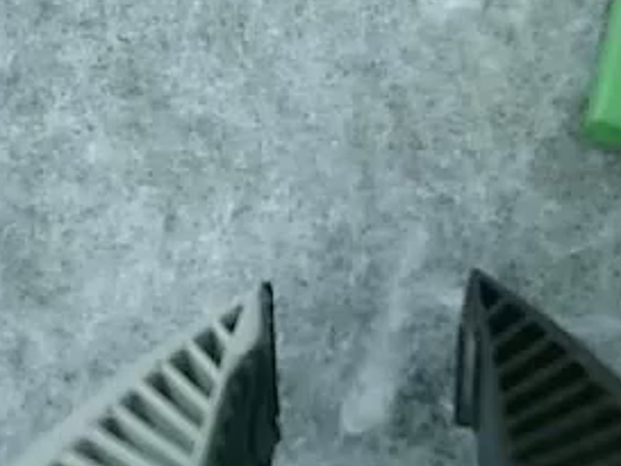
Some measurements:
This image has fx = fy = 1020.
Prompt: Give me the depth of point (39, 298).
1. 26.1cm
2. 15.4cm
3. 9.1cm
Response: 2

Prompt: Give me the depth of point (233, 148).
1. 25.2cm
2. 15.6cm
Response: 2

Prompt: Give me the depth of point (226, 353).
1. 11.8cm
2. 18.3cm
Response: 1

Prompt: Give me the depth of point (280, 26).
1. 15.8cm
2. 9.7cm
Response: 1

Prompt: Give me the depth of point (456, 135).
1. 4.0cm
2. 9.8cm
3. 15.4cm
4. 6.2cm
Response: 3

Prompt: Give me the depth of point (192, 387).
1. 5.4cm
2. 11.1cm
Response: 2

